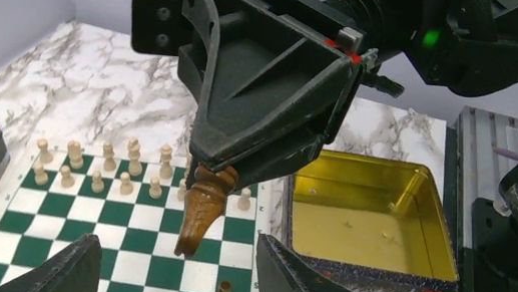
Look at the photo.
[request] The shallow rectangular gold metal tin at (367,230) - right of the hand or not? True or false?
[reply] True
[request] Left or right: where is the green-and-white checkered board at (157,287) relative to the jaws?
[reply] Left
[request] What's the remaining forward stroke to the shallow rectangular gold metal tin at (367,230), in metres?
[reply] About 0.216 metres
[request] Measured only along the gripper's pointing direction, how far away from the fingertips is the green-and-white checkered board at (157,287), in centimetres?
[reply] About 13.5 centimetres
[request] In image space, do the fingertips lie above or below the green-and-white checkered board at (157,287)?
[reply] Above
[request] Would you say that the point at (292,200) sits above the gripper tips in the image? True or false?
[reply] True
